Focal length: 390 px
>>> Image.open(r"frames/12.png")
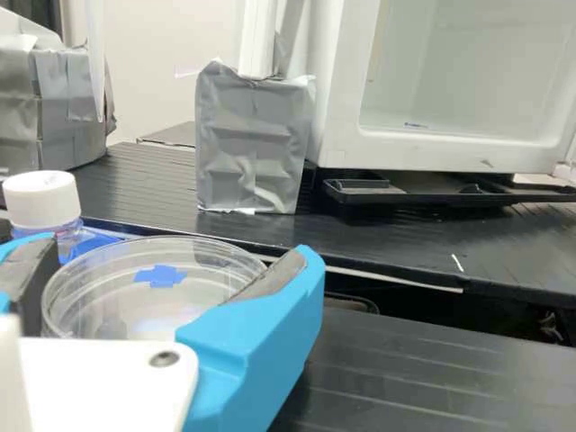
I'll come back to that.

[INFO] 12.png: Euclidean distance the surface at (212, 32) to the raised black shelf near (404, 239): 91.4 centimetres
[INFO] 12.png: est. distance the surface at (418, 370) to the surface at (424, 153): 26.2 centimetres
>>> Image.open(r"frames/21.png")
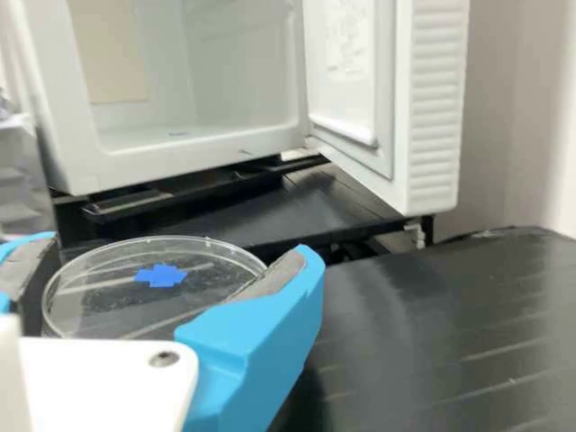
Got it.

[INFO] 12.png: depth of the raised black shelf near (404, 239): 32.2 centimetres
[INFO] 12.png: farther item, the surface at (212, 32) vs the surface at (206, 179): the surface at (212, 32)
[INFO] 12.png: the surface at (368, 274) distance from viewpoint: 28.0 centimetres
